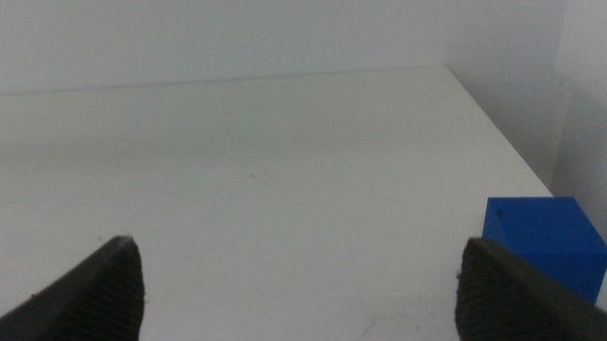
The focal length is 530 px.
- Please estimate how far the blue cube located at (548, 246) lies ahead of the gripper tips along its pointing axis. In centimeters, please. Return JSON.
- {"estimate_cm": 14.3}
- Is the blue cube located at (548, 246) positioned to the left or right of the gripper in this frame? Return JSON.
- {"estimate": "right"}
